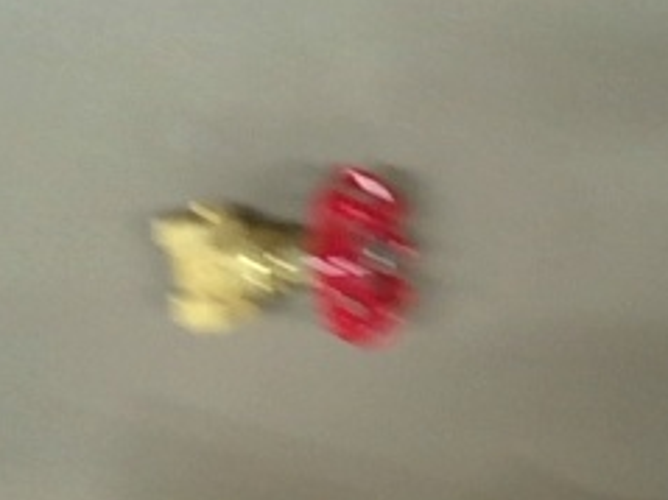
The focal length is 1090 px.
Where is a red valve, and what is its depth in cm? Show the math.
Pixel: (359, 247)
Edge pixels: (361, 171), (361, 344)
Size in pixels = 344 - 171 = 173 px
True size ≈ 5.0 cm
Depth = focal length · true size / size in pixels = 1090 · 5.0 / 173 = 31.5 cm
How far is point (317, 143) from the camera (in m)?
0.334
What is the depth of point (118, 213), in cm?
34.6
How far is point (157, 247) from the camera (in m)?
0.349
